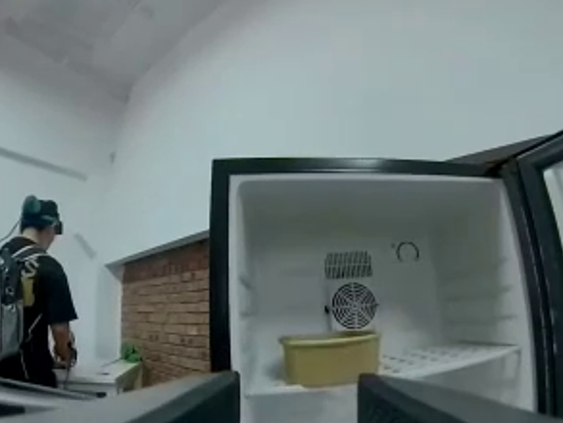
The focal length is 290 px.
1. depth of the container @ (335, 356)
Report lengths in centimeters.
29.5 centimeters
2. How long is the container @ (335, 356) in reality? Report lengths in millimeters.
104 millimeters
